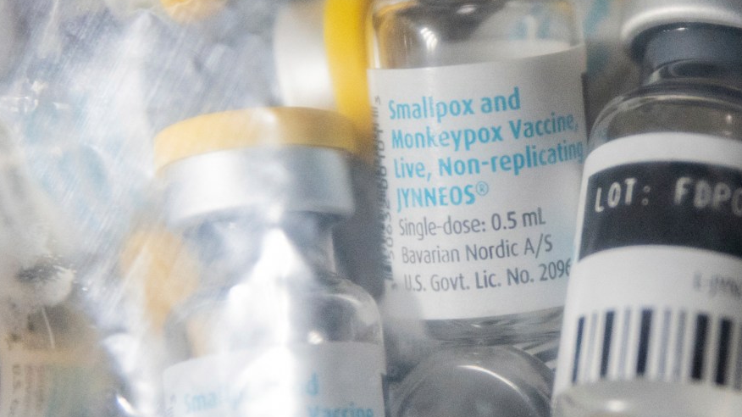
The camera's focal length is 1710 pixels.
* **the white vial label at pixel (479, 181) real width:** 0.7 in
